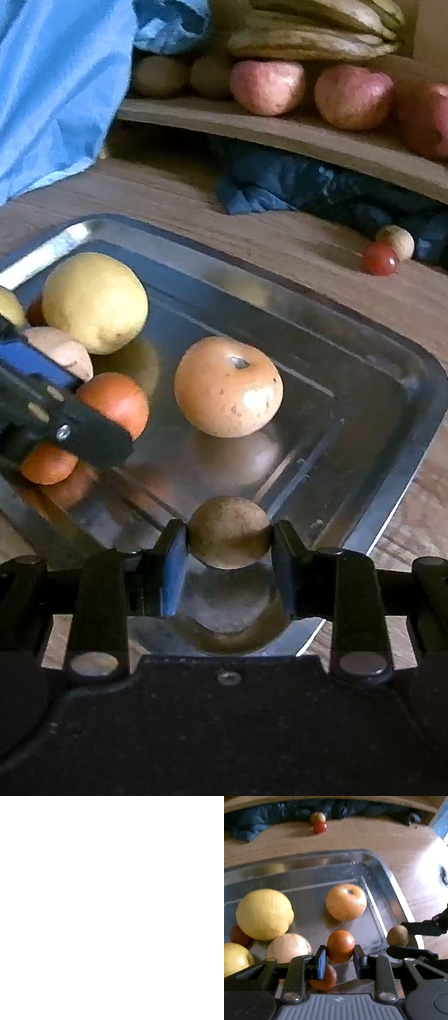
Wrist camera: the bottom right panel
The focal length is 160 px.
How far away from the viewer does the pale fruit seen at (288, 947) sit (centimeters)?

14.0

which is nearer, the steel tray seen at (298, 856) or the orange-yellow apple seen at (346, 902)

orange-yellow apple

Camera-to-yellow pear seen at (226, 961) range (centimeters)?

11.6

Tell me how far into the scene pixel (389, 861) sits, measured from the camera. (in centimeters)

27.6

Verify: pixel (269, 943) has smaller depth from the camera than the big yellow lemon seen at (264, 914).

no

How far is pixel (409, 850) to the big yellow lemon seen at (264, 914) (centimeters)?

30.2

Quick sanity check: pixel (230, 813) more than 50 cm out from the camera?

no

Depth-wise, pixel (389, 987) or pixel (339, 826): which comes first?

pixel (389, 987)

